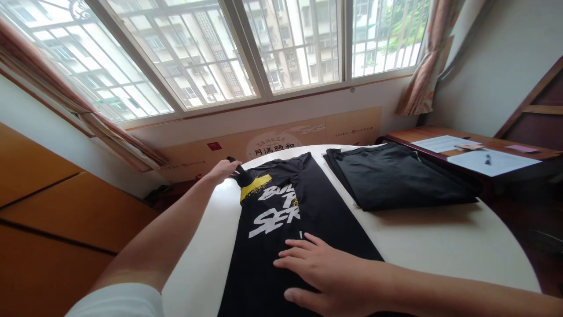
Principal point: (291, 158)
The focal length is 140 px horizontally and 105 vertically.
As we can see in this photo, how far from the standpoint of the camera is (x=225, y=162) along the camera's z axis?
44.4 centimetres

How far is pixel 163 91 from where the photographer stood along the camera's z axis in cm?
105.9

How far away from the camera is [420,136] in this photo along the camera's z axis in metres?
1.194

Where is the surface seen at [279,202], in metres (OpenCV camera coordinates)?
(-0.037, 0.172, 0.418)

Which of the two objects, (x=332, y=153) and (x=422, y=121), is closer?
(x=332, y=153)

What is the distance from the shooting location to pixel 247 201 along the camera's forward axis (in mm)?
440

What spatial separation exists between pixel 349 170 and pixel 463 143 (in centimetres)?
114.0

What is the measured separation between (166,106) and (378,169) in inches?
81.50

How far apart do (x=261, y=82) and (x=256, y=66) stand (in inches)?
4.93

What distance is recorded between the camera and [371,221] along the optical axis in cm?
30.4

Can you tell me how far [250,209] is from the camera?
16.10 inches

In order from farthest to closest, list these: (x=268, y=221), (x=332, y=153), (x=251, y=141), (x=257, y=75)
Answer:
(x=251, y=141) → (x=257, y=75) → (x=332, y=153) → (x=268, y=221)

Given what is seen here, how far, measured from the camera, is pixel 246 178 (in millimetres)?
511

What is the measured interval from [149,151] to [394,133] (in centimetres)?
218.8

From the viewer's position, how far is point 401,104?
4.554 feet

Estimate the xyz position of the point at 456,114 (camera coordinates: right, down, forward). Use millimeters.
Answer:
(1527, -545, 1295)

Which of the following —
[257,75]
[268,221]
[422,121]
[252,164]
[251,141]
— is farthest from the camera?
[422,121]

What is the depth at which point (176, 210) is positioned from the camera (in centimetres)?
28.2

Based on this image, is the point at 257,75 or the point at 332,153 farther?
the point at 257,75

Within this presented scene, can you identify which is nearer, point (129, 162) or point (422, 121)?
point (129, 162)

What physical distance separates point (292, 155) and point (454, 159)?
3.111 feet

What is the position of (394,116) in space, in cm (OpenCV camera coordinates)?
(109.7, -60.3, 149.3)

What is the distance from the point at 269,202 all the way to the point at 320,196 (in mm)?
155
